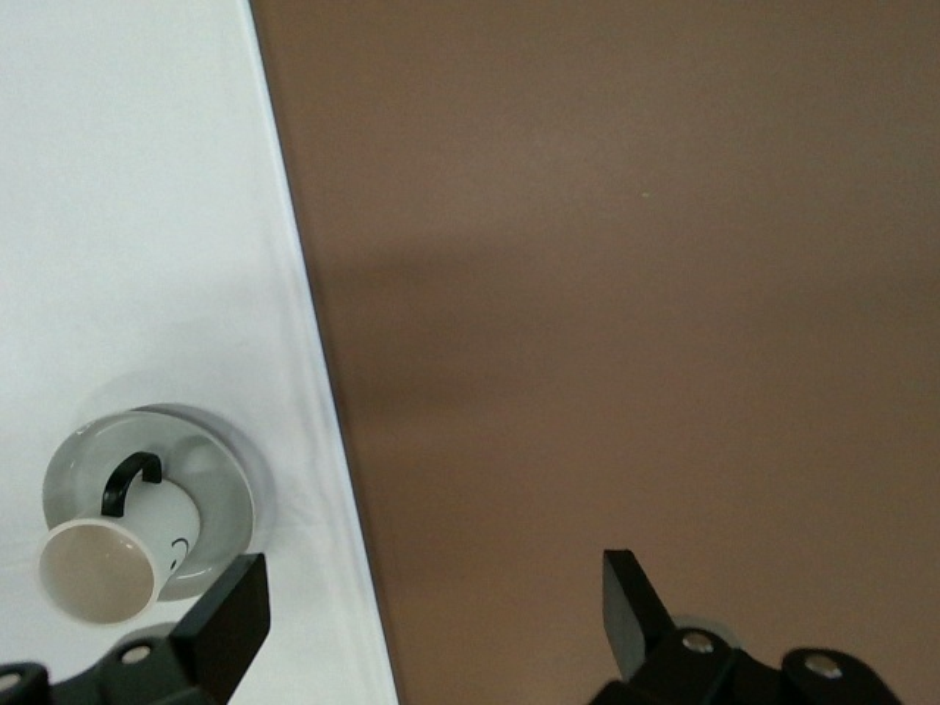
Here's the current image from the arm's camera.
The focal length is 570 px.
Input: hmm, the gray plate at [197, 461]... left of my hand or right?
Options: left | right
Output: left
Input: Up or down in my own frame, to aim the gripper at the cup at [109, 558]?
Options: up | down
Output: down
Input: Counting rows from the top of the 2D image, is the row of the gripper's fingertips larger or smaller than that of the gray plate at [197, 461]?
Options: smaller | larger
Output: larger
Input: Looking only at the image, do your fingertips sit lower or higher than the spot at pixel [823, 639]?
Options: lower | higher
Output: higher
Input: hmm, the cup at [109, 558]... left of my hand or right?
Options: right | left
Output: left
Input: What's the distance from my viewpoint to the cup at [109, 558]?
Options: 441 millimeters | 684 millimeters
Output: 441 millimeters
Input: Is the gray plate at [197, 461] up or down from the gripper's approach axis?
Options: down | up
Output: down
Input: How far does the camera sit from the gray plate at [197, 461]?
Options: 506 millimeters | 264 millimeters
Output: 506 millimeters
